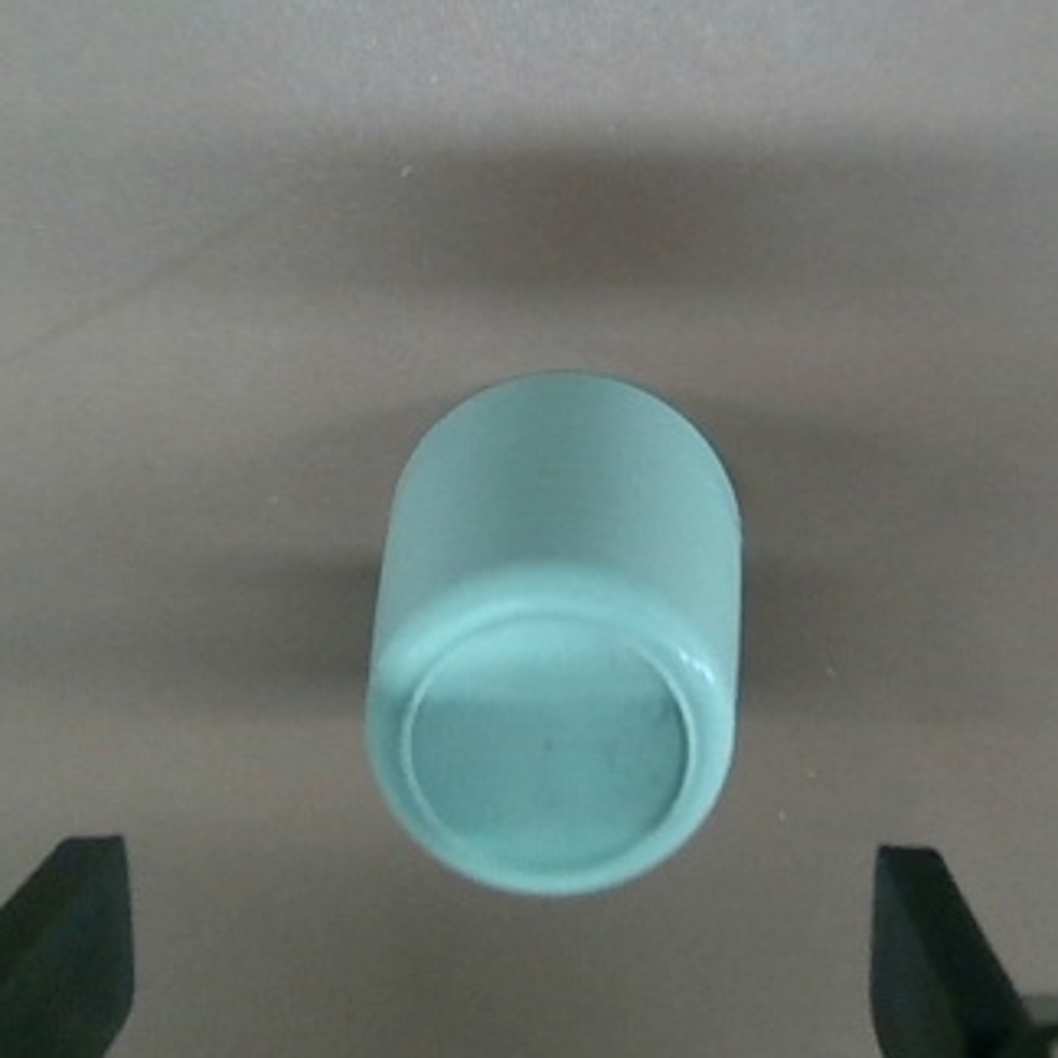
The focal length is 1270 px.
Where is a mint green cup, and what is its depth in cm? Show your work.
Position in the image: (550, 697)
Edge pixels: (375, 622), (737, 644)
Apparent size = √((737 - 375)² + (644 - 622)²) = 363 px
Real size ≈ 5.7 cm
Distance from the camera = focal length · real size / apparent size = 1270 · 5.7 / 363 = 19.9 cm
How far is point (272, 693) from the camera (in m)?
0.28
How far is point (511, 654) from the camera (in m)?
0.19
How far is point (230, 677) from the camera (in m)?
0.28
